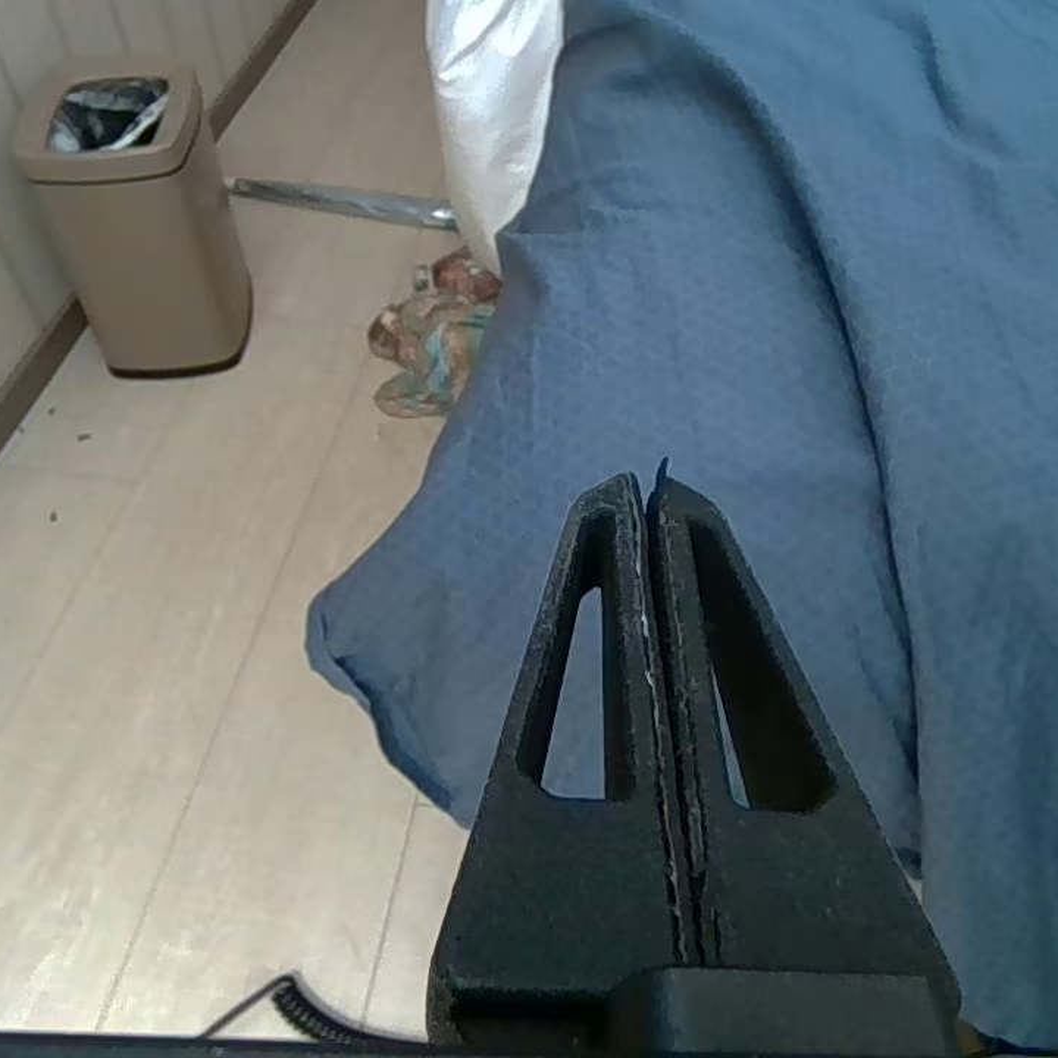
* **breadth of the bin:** 0.199 m.
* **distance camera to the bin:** 1.039 m.
